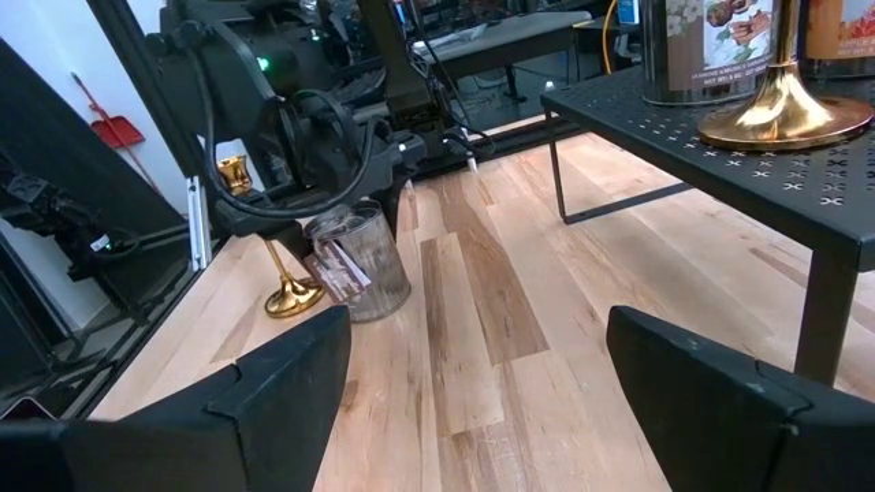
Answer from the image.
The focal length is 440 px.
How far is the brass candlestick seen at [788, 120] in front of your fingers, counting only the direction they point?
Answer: 4.2 inches
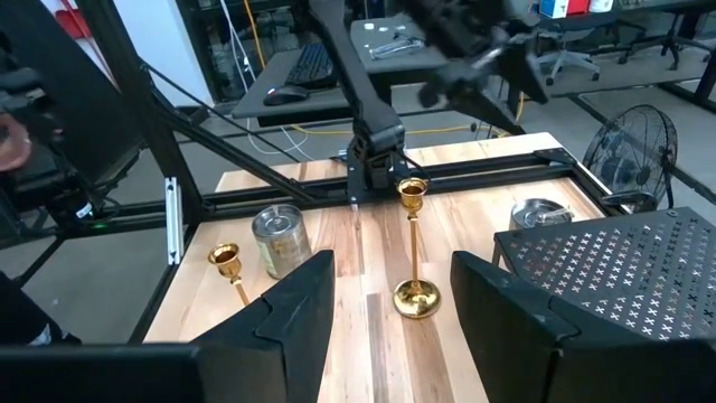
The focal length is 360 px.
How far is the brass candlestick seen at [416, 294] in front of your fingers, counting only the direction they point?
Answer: 13.0 inches
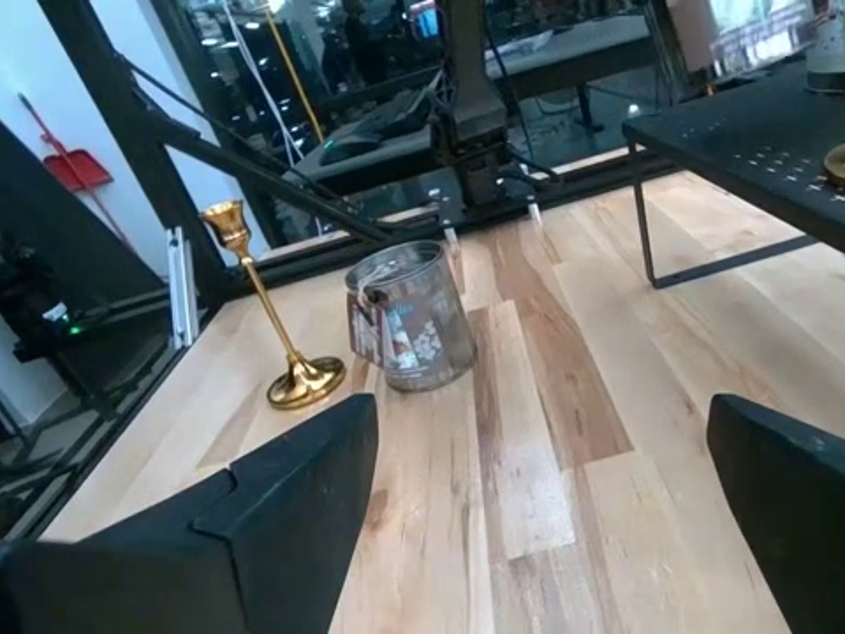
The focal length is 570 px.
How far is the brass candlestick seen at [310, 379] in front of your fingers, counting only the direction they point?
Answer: 12.8 inches
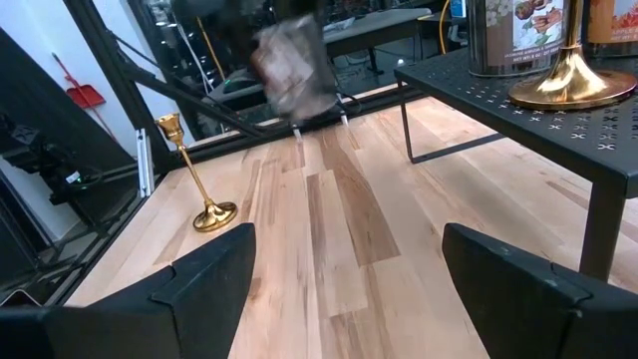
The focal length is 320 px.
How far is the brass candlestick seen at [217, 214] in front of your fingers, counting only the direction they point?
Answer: 12.8 inches
